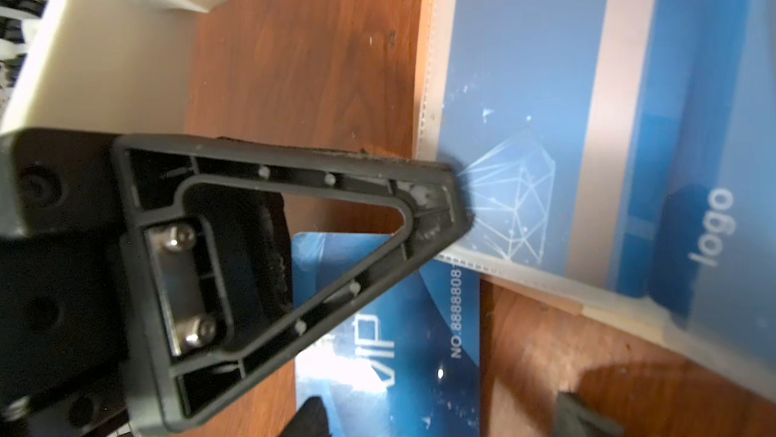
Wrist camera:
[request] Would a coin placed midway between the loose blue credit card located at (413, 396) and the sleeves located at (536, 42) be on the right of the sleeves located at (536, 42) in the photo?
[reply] No.
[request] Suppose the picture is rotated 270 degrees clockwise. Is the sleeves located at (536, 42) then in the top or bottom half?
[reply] Top.
